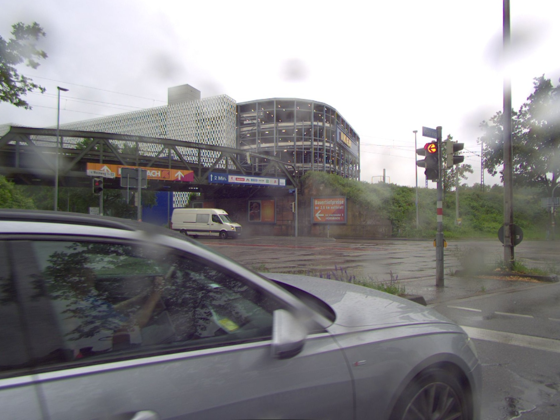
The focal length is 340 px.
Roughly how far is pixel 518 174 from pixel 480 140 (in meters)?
7.36

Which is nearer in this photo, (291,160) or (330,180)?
(330,180)

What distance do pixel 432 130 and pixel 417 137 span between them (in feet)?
1.15

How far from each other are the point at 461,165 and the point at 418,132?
39.9 meters

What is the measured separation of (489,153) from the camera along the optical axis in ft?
175

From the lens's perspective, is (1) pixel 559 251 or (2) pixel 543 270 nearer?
(2) pixel 543 270

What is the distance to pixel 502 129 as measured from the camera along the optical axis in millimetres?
9472

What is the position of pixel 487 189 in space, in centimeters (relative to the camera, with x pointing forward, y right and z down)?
(5776, 3455, -329)

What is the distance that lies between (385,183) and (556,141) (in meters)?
24.6

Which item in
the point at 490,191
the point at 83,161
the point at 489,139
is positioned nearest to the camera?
the point at 83,161

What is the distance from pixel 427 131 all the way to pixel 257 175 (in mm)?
29680

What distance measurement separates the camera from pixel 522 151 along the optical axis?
48325mm

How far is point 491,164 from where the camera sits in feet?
174

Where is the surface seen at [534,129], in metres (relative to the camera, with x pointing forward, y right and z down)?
(47.79, 34.93, -10.58)

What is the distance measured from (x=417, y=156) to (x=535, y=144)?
49.4m

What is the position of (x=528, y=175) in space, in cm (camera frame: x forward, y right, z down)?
(5533, 3953, -525)

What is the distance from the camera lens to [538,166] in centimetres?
4932

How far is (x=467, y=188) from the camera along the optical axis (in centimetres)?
5578

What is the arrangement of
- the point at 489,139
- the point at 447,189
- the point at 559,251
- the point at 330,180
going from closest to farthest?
the point at 559,251
the point at 330,180
the point at 447,189
the point at 489,139

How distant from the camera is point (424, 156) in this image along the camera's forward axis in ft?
25.6

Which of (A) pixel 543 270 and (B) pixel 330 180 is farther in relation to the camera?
(B) pixel 330 180

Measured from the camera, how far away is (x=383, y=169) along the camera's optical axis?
151 feet

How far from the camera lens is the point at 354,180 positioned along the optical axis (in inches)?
1599
